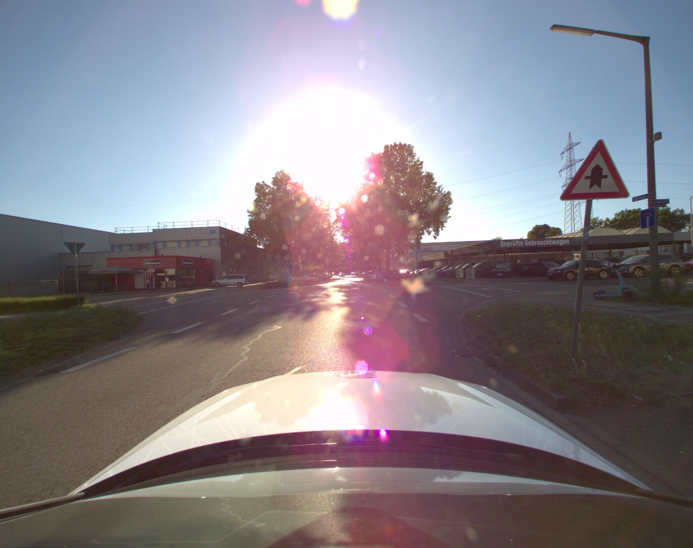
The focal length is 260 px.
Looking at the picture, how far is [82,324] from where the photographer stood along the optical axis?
7.01 meters

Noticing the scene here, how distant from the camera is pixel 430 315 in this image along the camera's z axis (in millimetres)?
8665

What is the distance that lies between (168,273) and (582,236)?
51225mm

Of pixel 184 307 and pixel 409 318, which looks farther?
pixel 184 307

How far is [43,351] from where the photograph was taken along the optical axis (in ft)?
17.4

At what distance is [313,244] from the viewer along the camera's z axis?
142 ft

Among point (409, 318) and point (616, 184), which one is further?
point (409, 318)

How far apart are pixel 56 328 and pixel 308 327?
592 centimetres

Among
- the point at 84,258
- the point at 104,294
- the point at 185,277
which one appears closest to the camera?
the point at 104,294

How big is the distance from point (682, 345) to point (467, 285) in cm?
1672

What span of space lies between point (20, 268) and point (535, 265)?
64.2 meters

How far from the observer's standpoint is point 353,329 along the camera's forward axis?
271 inches

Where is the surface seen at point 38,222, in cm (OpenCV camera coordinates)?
(-4557, -714, 3773)

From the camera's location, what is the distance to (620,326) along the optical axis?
500 centimetres

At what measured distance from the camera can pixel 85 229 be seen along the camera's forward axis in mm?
44369

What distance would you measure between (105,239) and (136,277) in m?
28.2

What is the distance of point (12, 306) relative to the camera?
14079 mm

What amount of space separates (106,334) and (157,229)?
38.4 metres

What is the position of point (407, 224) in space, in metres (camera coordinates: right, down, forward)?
(8.46, -7.15, 38.76)

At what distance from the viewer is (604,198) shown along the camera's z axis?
135 inches

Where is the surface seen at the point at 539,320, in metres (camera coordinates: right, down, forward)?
(4.27, 1.07, 5.87)

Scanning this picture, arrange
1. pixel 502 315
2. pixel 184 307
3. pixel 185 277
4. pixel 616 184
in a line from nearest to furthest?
pixel 616 184, pixel 502 315, pixel 184 307, pixel 185 277

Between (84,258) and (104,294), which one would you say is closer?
(104,294)
